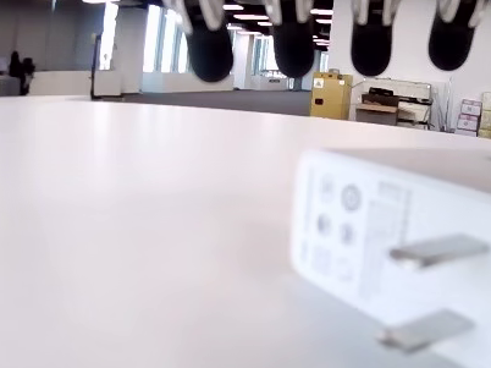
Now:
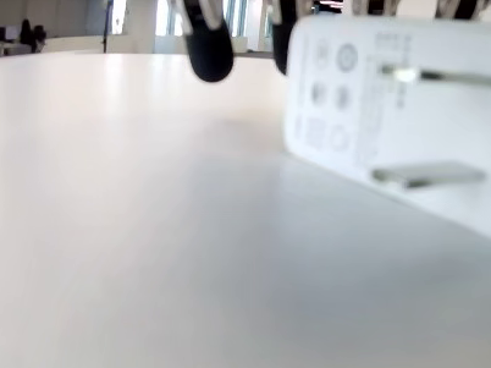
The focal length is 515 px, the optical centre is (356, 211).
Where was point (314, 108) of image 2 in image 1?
[320, 237]
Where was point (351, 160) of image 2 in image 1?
[355, 292]
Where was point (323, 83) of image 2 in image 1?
[328, 217]
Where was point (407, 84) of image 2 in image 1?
[408, 236]
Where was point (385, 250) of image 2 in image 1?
out of view
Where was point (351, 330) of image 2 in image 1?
out of view
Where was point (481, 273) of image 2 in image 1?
out of view
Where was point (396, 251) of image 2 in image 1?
out of view
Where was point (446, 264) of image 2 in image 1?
out of view
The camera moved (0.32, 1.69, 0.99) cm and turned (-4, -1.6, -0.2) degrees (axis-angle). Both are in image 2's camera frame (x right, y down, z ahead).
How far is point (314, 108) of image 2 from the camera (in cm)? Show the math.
Match in image 1: (320, 237)
Lens distortion: small
Without the rotation = (320, 237) rotated by (4, 1.6, 0.2) degrees = (334, 201)
Shift in y = 201 - 108 = 93 px
Pixels from centre = 201 - 211 = -10 px
Depth = (focal length × move down - pixels from centre × move ahead) / shift = (515 × 1.69 - (-10) × 0.99) / 93 = (870.35 - (-9.9)) / 93 = 880.25 / 93 = 9.5 cm
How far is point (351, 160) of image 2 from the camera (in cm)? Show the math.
Match in image 1: (355, 292)
Lens distortion: small
Without the rotation = (355, 292) rotated by (4, 1.6, 0.2) degrees = (369, 256)
Shift in y = 256 - 160 = 96 px
Pixels from centre = 256 - 211 = 45 px
Depth = (focal length × move down - pixels from centre × move ahead) / shift = (515 × 1.69 - 45 × 0.99) / 96 = (870.35 - 44.55) / 96 = 825.8 / 96 = 8.6 cm
